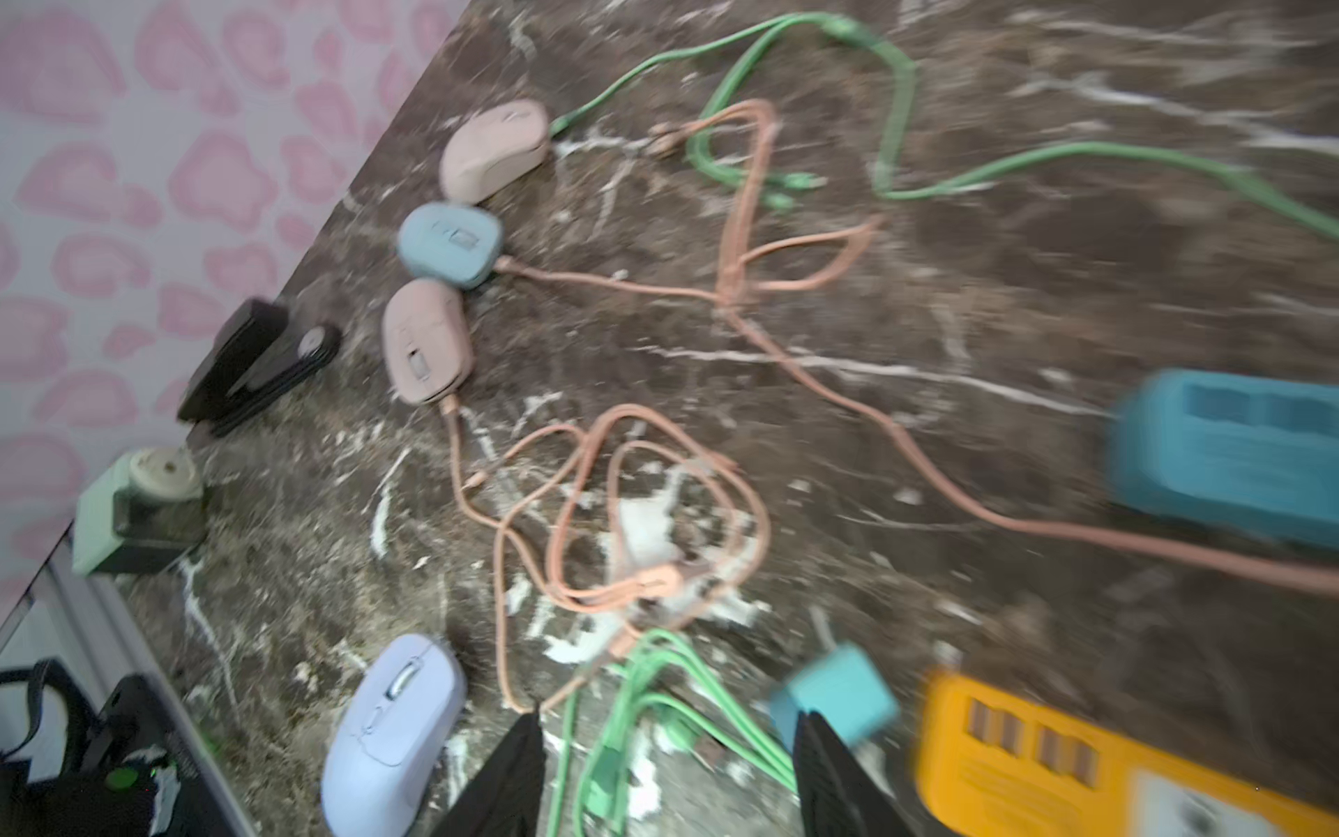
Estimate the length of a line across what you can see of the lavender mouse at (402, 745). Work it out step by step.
Physical span ≈ 5.7 cm
Opposite edges: (341, 719), (437, 760)
Span in pixels = √((437 − 341)² + (760 − 719)²) = 104 px
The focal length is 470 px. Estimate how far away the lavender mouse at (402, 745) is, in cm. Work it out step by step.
Depth = focal length × physical span / span in pixels = 470 × 5.7 / 104 = 25.8 cm
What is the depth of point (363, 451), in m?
0.373
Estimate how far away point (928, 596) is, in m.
0.221
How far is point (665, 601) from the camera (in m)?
0.260
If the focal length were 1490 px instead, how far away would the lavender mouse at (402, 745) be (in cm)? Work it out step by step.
Depth = focal length × physical span / span in pixels = 1490 × 5.7 / 104 = 81.7 cm
